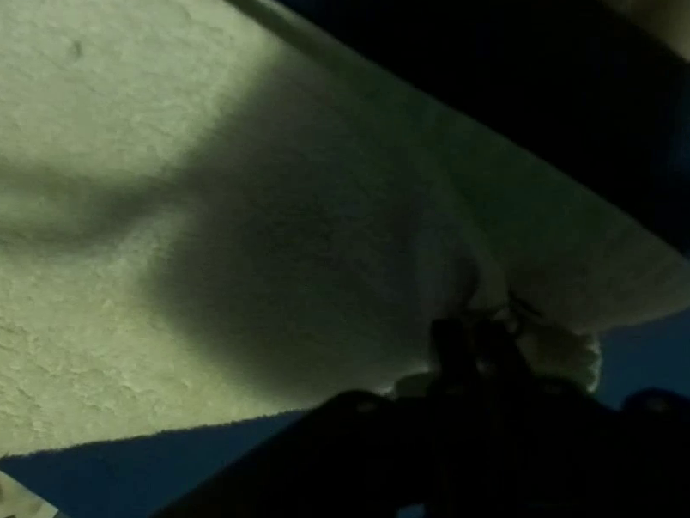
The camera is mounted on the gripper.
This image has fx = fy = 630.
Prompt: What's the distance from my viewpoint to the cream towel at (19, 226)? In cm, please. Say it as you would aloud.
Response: sixteen centimetres

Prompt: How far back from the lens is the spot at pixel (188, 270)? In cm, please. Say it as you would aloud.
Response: sixteen centimetres

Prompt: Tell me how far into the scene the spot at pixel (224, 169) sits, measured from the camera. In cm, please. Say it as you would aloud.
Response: fifteen centimetres

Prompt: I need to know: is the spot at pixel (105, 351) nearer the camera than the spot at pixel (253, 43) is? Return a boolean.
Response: false

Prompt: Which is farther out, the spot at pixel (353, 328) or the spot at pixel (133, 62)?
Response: the spot at pixel (353, 328)

